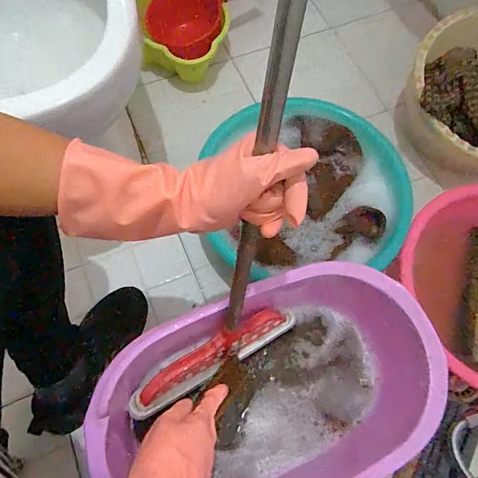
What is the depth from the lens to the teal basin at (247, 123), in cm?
78.1
